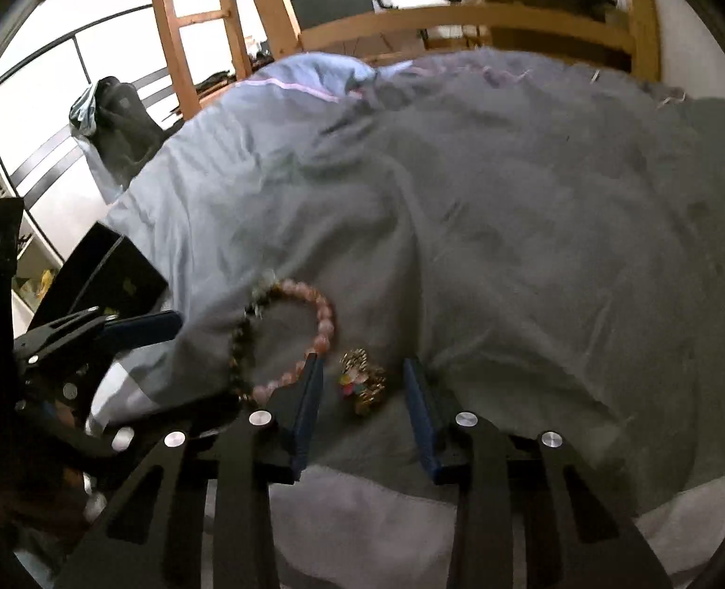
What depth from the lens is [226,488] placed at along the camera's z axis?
4.9 centimetres

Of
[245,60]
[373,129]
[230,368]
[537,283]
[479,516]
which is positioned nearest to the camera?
[479,516]

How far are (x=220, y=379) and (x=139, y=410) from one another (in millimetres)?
53

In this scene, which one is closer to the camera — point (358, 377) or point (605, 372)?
point (605, 372)

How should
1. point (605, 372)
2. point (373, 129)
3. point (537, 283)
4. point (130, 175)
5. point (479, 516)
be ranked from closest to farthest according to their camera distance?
point (479, 516), point (605, 372), point (537, 283), point (373, 129), point (130, 175)

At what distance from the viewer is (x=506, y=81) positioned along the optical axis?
297 mm

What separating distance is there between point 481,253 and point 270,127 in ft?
1.188

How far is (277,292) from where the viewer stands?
0.158 metres

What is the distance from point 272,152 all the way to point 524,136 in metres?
0.256

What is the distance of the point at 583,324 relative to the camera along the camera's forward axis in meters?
0.090

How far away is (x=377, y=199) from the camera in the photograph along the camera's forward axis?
18.0cm

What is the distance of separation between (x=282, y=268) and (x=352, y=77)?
0.463m

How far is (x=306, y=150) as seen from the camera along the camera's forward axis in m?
0.264

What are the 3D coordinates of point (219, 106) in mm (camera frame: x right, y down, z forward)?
(-244, -319, 372)

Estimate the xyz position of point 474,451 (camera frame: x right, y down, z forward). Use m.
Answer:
(0.028, 0.039, 0.061)

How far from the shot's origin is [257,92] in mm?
385

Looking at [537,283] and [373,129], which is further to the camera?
[373,129]

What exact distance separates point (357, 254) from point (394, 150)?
0.116 meters

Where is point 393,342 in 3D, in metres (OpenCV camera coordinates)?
(0.013, 0.021, 0.124)

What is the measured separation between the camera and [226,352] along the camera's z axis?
0.143 m

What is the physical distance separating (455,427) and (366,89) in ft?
1.663

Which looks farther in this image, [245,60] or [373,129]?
[245,60]

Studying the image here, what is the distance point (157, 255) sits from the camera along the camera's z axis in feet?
0.762
